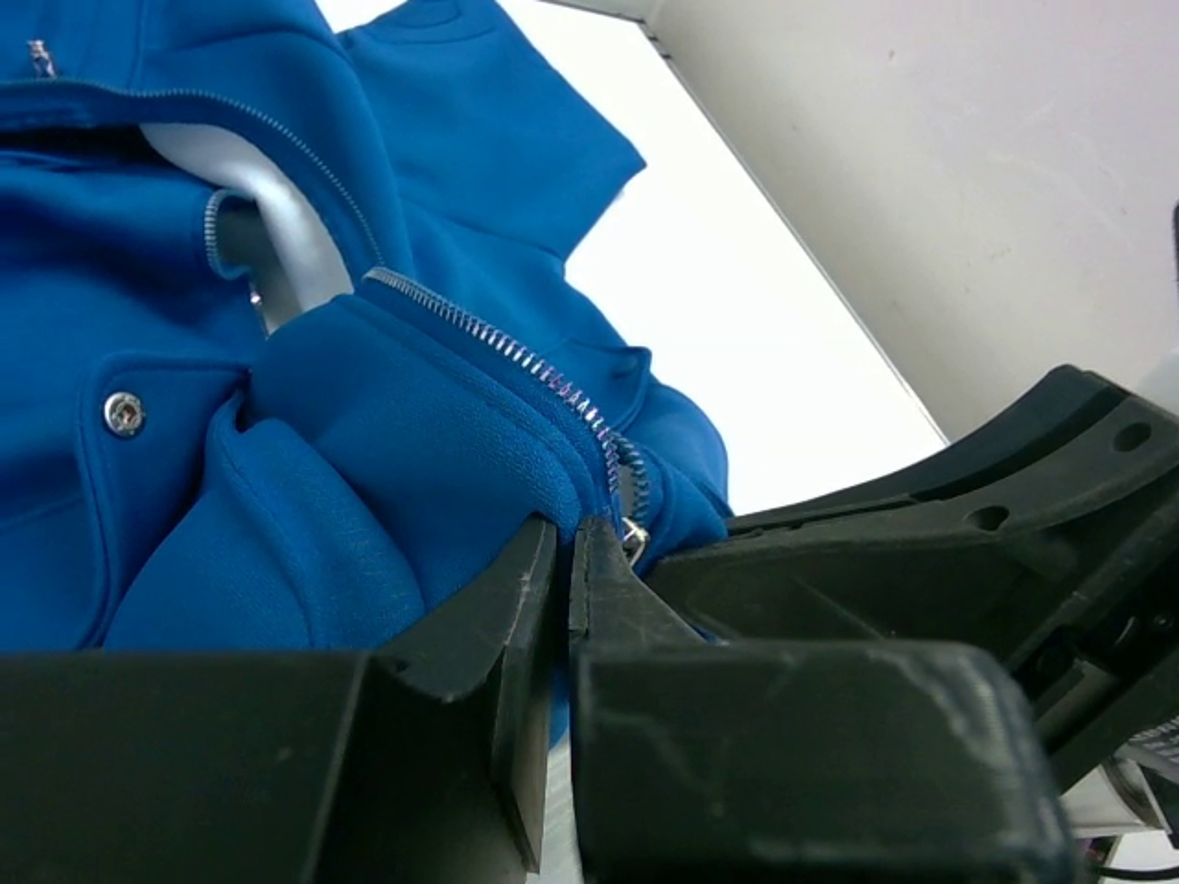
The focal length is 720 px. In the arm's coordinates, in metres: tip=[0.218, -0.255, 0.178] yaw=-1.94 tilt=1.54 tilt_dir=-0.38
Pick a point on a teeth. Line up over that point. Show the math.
Teeth: at (507, 352)
Where the gripper would land: (566, 530)
Offset right in the picture ≈ -0.022 m
Offset up in the picture ≈ 0.031 m
Picture right, in the arm's axes = (cos(yaw), sin(yaw)) = (cos(-1.94), sin(-1.94)) = (-0.361, -0.933)
Picture up, in the arm's axes = (-sin(yaw), cos(yaw)) = (0.933, -0.361)
Move = offset right · picture right + offset up · picture up = -0.022 · (-0.361, -0.933) + 0.031 · (0.933, -0.361) = (0.037, 0.009) m
New position = tip + move = (0.218, -0.255) + (0.037, 0.009) = (0.255, -0.246) m
Distance to move = √(0.037² + 0.009²) = 0.038 m
Lined up already (within 0.02 m)? 0.038 ≥ 0.02, so no
